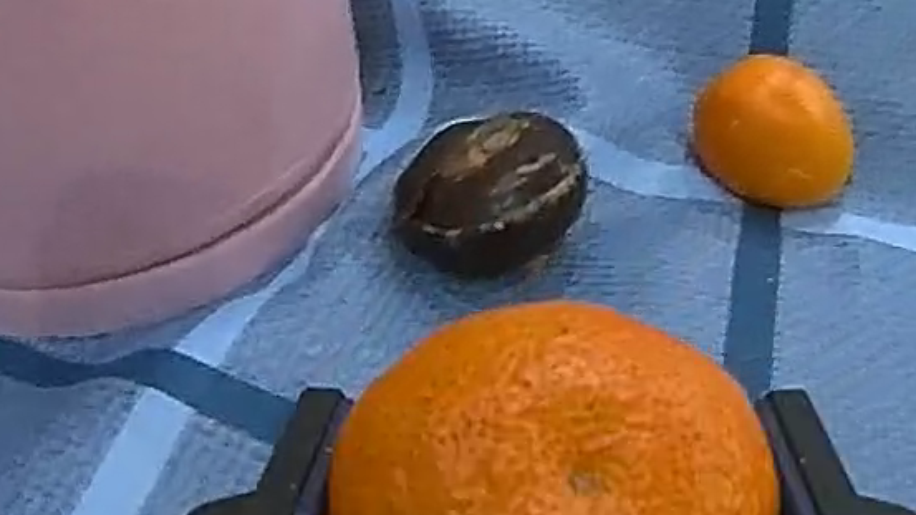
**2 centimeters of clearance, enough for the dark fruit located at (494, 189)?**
no

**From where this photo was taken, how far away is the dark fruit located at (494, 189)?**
0.217 meters

